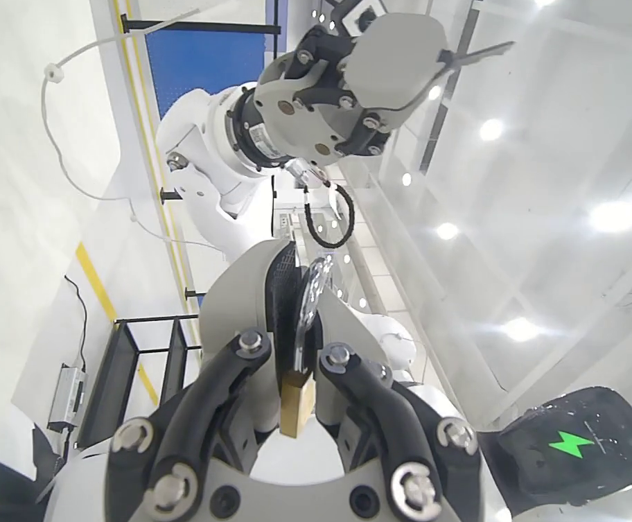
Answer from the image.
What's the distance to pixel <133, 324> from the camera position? approximately 2.483 m
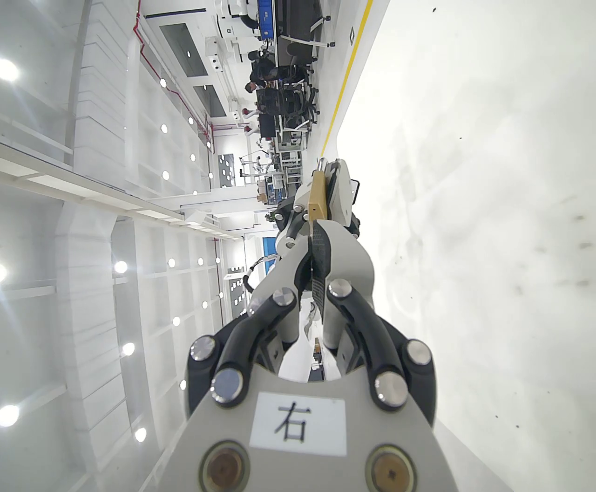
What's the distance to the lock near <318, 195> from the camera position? approximately 0.159 m
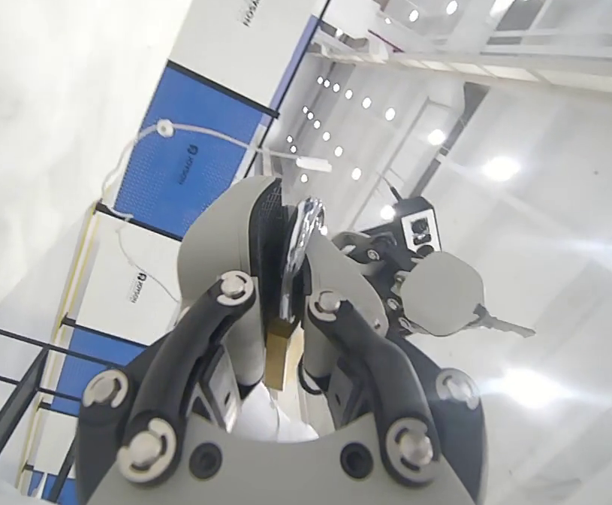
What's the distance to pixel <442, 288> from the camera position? approximately 0.228 m
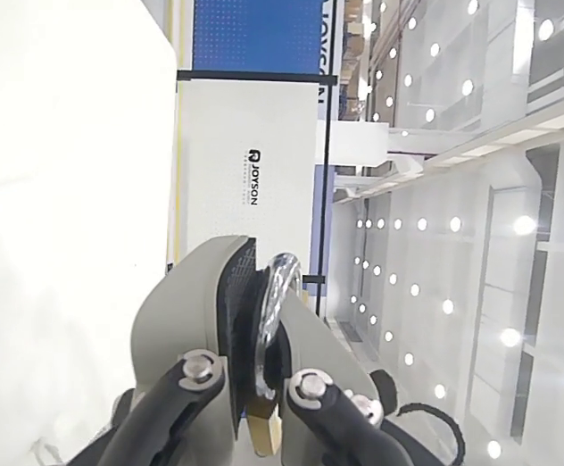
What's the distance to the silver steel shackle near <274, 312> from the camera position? approximately 0.117 m
